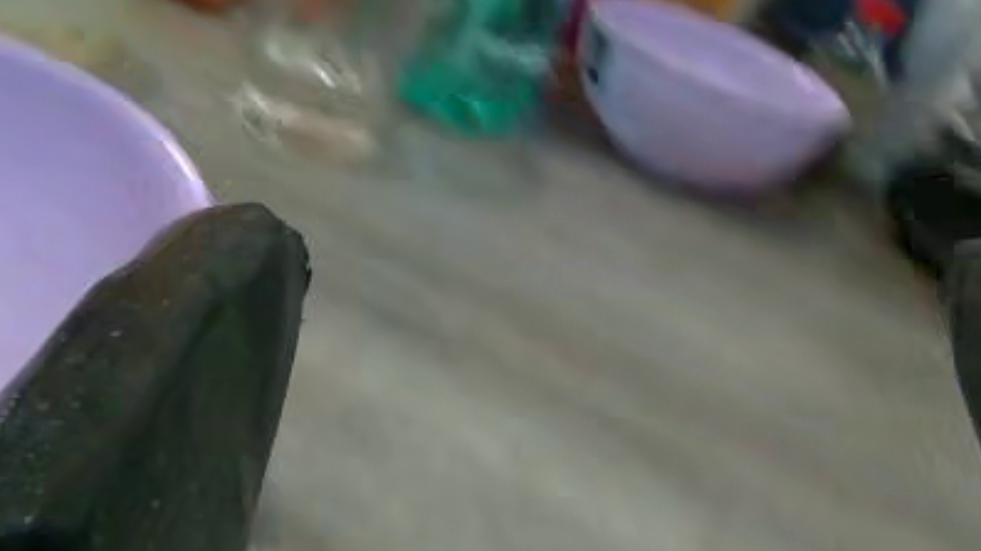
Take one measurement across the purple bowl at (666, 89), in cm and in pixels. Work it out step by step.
Physical span ≈ 12.7 cm
Opposite edges: (578, 55), (824, 151)
Span in the image = √((824 - 578)² + (151 - 55)²) = 264 px
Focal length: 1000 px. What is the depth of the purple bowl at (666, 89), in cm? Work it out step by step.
Depth = focal length × physical span / span in the image = 1000 × 12.7 / 264 = 48.1 cm
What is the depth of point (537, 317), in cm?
33.6
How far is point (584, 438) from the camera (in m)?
0.284
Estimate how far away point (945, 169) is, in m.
0.520
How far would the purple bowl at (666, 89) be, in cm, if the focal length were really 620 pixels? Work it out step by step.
Depth = focal length × physical span / span in the image = 620 × 12.7 / 264 = 29.8 cm
